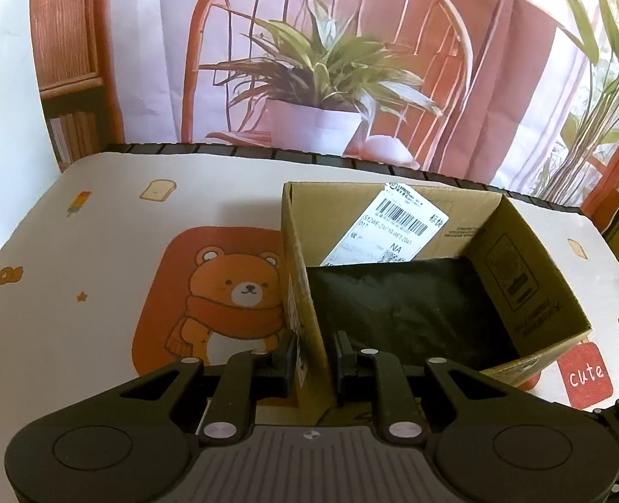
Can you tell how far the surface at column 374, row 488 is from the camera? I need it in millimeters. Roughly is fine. around 42 mm
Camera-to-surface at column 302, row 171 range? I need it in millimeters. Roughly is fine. around 412 mm
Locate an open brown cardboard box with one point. column 305, row 307
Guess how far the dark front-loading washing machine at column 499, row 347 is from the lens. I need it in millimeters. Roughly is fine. I don't see the dark front-loading washing machine anywhere in the frame.
